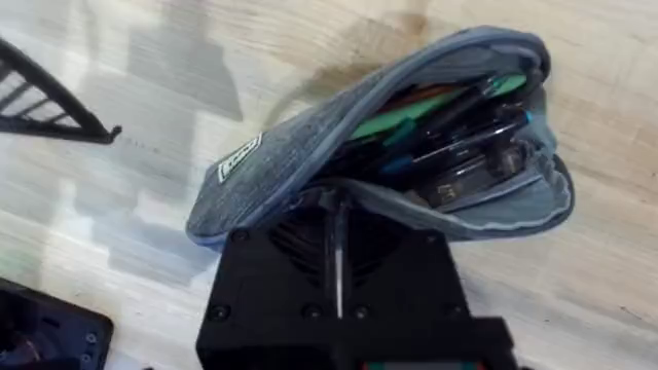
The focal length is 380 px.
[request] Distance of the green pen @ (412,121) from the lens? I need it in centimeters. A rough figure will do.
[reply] Roughly 22 centimeters.
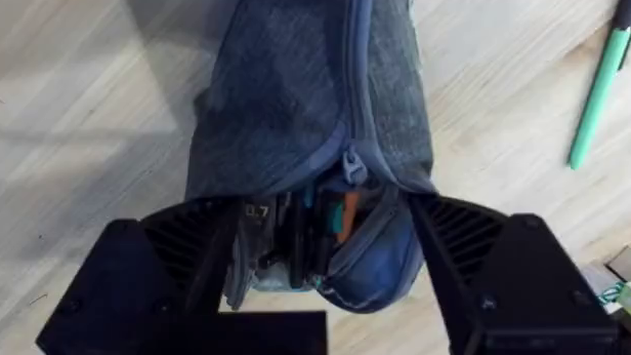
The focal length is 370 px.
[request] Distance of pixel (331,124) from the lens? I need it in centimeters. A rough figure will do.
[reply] Roughly 18 centimeters.
